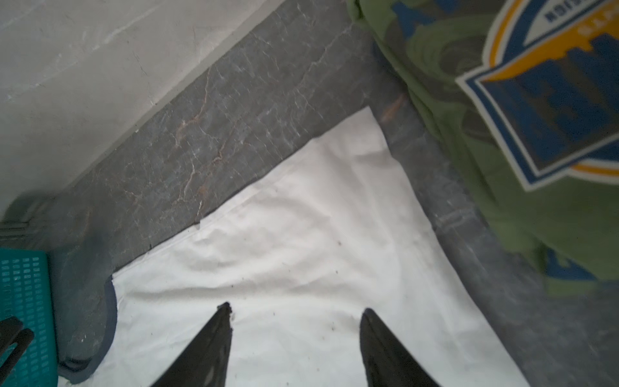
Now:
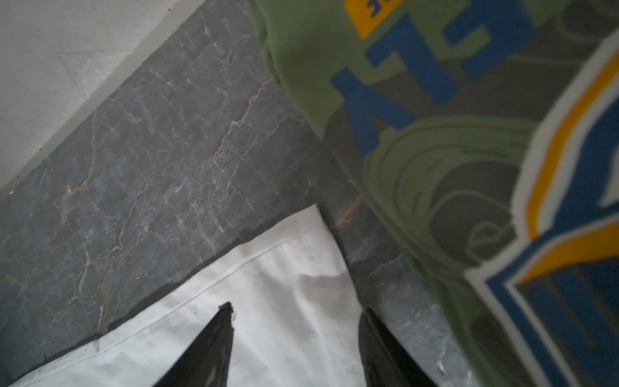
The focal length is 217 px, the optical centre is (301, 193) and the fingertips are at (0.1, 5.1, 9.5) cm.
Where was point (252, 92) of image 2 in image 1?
[328, 42]
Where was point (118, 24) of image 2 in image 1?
[234, 8]
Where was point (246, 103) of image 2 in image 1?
[323, 49]
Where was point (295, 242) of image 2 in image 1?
[352, 131]
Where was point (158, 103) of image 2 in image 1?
[258, 56]
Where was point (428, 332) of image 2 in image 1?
[441, 181]
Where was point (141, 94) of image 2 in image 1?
[246, 52]
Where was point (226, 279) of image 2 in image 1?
[300, 164]
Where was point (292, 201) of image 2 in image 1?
[351, 109]
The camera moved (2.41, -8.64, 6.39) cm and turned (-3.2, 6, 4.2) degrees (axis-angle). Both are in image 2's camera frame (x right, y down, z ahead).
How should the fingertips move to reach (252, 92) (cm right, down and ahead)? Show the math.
Match in image 1: (328, 42)
Lens distortion: small, but non-square pixels can throw off triangulation
Depth by eye: about 13.3 cm
Right of the camera: about -3.0 cm
Down from the camera: about -5.8 cm
Offset = (right, down, depth) - fingertips = (-3.0, -5.8, 13.3) - (0.1, 5.1, 9.5) = (-3.1, -10.9, 3.8) cm
Between the fingers? no
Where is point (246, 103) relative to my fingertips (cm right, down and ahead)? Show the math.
Match in image 1: (323, 49)
Lens distortion: small, but non-square pixels can throw off triangulation
Depth by eye: about 13.4 cm
Right of the camera: about -3.4 cm
Down from the camera: about -5.2 cm
Offset = (right, down, depth) - fingertips = (-3.4, -5.2, 13.4) - (0.1, 5.1, 9.5) = (-3.5, -10.3, 3.9) cm
Between the fingers? no
